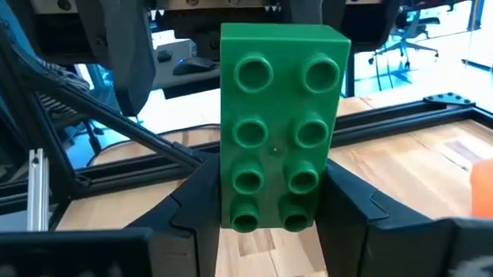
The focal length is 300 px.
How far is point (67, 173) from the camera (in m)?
0.483
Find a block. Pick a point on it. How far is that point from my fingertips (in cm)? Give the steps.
Where the fingertips would meet: at (264, 168), depth ≈ 10.9 cm
Block: at (283, 59), depth ≈ 7.6 cm
Forward = object depth − fingertip depth = 7.6 − 10.9 = -3.3 cm
Right of the fingertips ≈ 0.2 cm
Down from the fingertips ≈ -3.4 cm
Distance = √(forward² + right² + down²) = √((-3.3)² + 0.2² + (-3.4)²) = 4.7 cm
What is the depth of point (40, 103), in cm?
43.3
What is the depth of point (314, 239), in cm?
35.5
